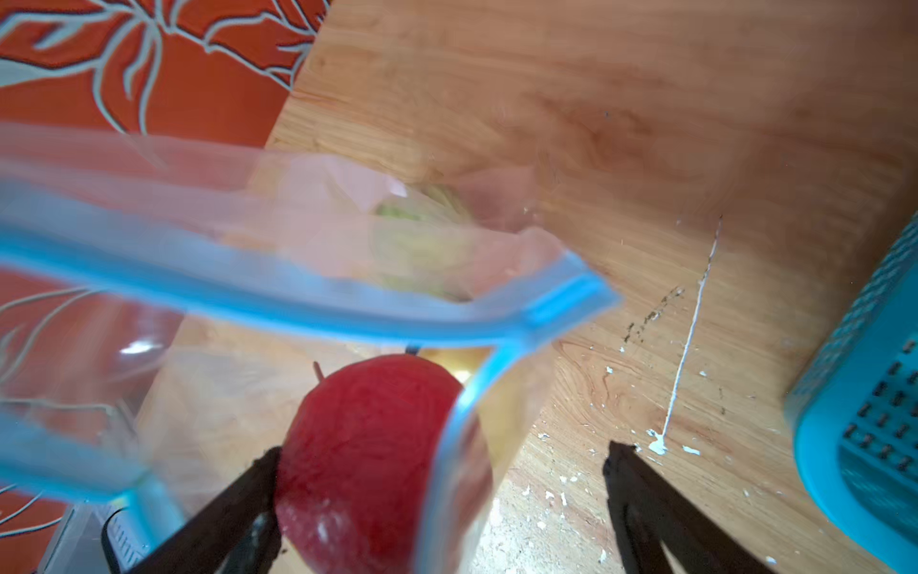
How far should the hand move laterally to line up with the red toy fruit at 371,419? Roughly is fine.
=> 2 centimeters to the left
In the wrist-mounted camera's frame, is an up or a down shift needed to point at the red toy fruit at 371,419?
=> Up
